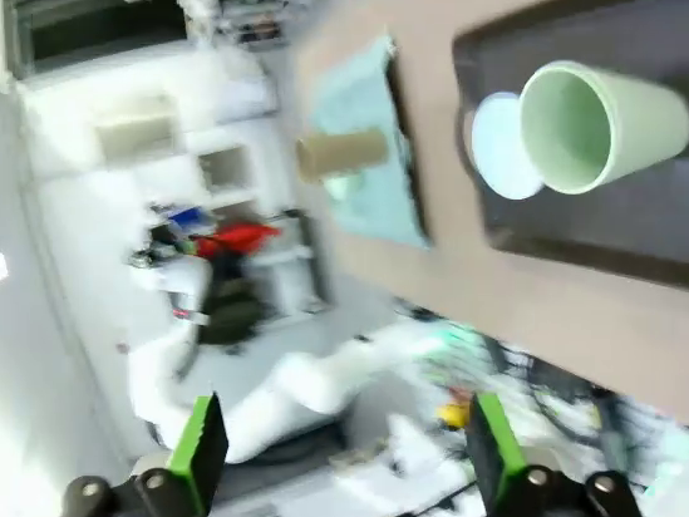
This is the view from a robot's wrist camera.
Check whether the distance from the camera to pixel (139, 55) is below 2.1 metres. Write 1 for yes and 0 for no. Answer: 0
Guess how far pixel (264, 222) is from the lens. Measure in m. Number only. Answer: 4.217
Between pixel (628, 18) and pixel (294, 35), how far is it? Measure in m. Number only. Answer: 3.315
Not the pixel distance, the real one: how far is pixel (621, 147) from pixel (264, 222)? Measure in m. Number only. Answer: 4.087
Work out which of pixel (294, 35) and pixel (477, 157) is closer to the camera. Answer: pixel (477, 157)
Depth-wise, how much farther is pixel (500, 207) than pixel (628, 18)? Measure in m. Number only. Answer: 0.258
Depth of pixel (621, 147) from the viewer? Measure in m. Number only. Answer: 0.245
